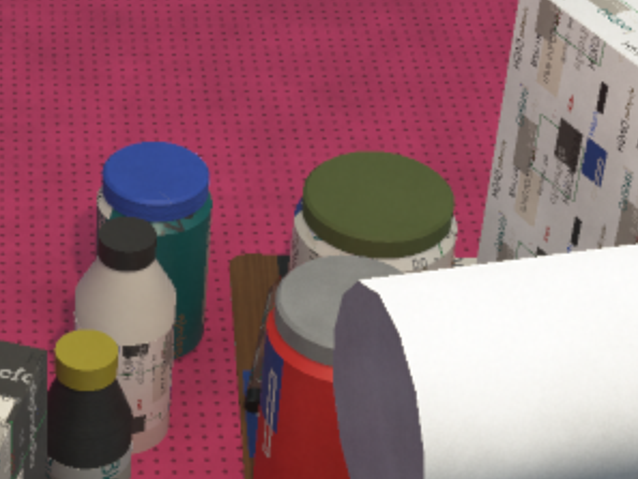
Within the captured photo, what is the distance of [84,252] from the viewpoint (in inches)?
51.98

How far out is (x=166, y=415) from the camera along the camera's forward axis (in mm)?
1190

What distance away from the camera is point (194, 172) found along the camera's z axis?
119.5 cm

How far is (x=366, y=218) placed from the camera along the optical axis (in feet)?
3.898

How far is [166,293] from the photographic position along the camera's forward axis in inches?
44.91

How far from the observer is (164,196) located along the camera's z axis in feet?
3.857

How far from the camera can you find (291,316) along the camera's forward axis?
1.077m
